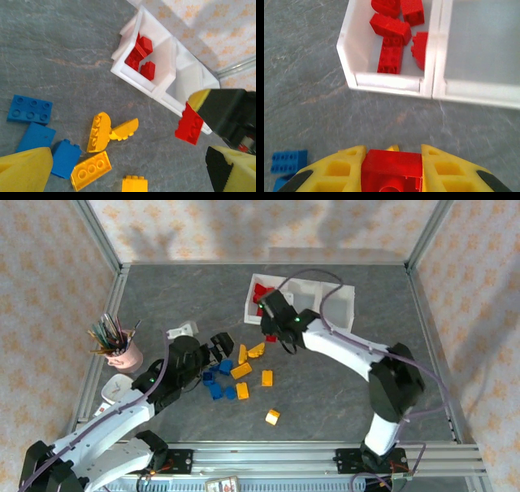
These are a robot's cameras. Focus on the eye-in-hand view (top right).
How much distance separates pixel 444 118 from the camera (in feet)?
0.722

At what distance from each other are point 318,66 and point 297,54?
0.200 feet

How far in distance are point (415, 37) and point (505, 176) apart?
213 mm

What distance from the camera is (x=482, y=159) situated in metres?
0.198

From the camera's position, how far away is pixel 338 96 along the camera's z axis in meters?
0.268

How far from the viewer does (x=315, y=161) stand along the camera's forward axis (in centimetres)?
25.1

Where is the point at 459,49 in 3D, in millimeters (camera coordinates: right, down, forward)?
(99, -67, 234)

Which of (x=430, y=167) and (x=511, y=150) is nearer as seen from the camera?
(x=430, y=167)

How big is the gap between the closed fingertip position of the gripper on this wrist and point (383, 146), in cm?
14.4

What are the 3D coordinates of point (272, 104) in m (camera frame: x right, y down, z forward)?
(-0.232, 0.020, 0.297)

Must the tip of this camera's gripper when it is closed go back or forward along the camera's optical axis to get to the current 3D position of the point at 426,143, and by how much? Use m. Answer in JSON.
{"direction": "forward", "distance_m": 0.125}

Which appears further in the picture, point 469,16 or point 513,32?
point 469,16

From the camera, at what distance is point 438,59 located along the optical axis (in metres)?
0.164

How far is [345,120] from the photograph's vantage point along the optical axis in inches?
10.03

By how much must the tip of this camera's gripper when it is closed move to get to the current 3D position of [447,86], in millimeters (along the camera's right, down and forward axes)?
(63, -45, 91)

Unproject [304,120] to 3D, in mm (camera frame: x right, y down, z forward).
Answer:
(-157, 45, 273)

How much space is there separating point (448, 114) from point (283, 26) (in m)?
0.385

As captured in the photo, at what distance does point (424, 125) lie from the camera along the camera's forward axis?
0.735 ft

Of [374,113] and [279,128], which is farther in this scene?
[279,128]

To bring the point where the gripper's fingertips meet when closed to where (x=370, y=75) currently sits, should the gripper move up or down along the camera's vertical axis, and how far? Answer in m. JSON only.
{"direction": "up", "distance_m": 0.061}

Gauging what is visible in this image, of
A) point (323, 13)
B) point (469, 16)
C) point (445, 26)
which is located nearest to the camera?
point (445, 26)

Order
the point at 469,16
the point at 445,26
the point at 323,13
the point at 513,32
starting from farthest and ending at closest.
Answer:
the point at 323,13 > the point at 469,16 > the point at 513,32 > the point at 445,26

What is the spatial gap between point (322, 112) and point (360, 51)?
124 millimetres

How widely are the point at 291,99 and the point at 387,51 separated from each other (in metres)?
0.202

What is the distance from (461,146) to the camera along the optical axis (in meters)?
0.207

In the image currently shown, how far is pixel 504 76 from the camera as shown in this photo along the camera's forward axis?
0.693ft

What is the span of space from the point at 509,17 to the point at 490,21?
0.084 feet
